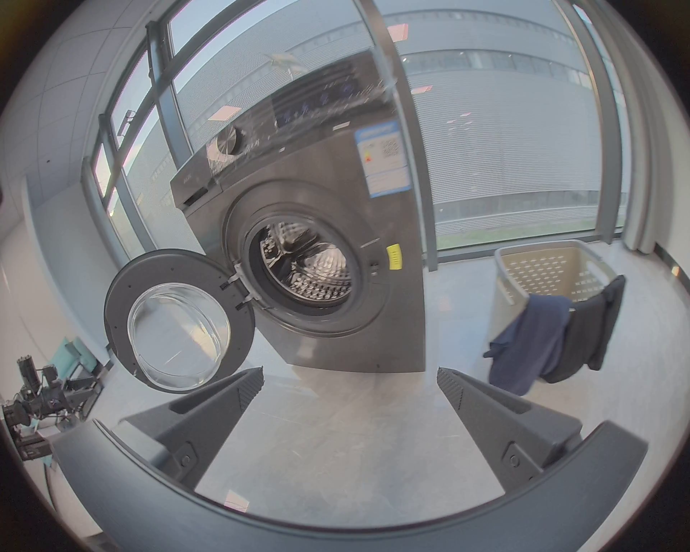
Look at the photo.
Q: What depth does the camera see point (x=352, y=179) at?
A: 289mm.
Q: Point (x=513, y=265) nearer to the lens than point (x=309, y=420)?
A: Yes.
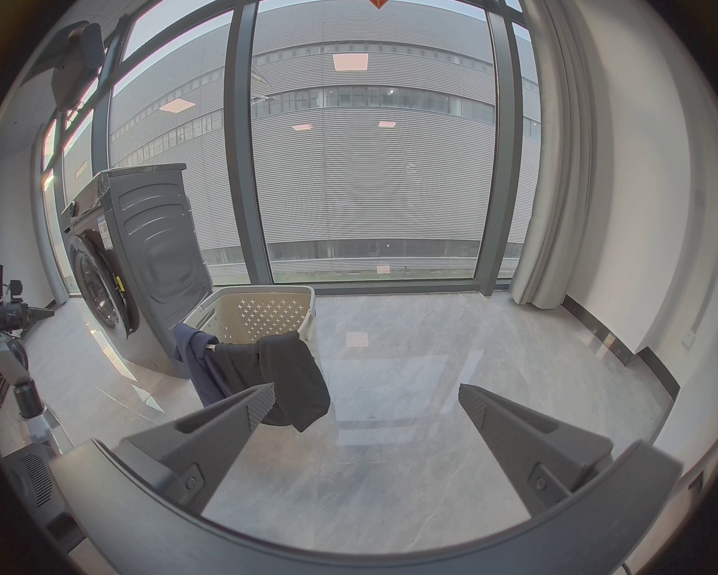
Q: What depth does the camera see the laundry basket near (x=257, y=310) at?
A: 671mm.
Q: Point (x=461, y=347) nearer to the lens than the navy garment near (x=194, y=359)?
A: No.
